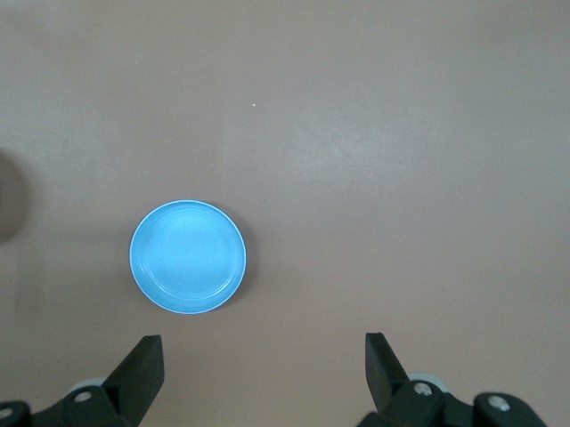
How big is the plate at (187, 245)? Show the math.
Actual size ~ 19.7 cm
Edges: (130, 257), (246, 257)
Apparent size = 246 - 130 = 116 px
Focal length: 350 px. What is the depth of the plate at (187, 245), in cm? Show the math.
Distance from the camera = focal length * actual size / apparent size = 350 * 19.7 / 116 = 59.4 cm
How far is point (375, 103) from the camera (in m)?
0.59
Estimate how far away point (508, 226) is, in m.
0.61
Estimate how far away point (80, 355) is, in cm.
61.8
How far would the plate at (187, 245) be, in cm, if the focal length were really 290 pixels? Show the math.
Distance from the camera = focal length * actual size / apparent size = 290 * 19.7 / 116 = 49.2 cm
